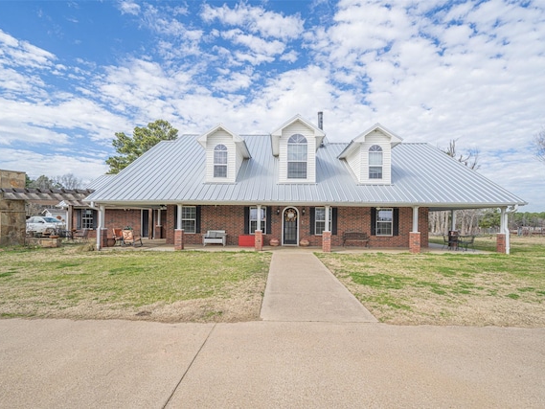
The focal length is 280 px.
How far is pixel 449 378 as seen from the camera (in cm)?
322

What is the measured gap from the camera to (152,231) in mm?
20711

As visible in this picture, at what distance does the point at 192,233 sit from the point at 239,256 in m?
5.43

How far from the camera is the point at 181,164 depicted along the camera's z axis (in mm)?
17654

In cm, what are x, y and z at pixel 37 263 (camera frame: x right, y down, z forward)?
(-837, 212, 1018)

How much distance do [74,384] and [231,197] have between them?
11.5m

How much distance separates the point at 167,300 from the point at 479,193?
16033 mm

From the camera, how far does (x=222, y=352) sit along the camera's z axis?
3.82 meters

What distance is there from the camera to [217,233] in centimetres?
1598

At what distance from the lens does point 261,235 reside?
14642mm

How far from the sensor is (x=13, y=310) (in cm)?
532

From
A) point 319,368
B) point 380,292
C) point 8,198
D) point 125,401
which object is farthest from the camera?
point 8,198

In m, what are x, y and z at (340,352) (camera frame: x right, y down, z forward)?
(0.94, 2.04, 3.83)

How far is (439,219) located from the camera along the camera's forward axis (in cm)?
3501

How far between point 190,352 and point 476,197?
1574 cm

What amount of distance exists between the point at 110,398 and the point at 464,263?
40.1ft

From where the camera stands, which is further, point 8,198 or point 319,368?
point 8,198

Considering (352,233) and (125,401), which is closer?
(125,401)

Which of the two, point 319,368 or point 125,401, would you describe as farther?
point 319,368

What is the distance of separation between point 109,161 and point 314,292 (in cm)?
3405

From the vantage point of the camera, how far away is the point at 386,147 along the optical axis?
15634mm

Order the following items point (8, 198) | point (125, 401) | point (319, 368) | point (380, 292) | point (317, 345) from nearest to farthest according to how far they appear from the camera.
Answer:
point (125, 401), point (319, 368), point (317, 345), point (380, 292), point (8, 198)

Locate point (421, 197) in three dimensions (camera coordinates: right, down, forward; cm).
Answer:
(770, -34, 1419)
